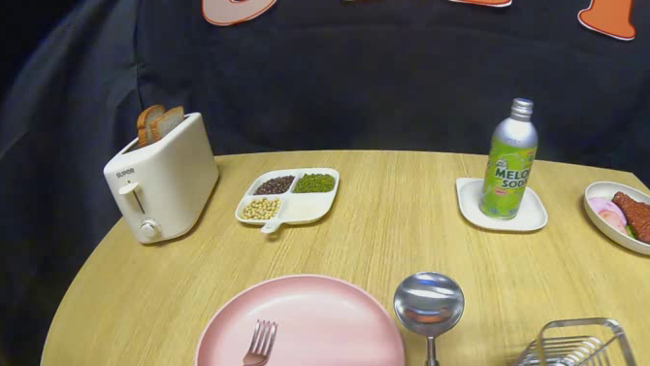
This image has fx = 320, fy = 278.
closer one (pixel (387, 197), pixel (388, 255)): pixel (388, 255)
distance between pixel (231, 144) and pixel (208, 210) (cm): 37.4
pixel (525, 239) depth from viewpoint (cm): 35.2
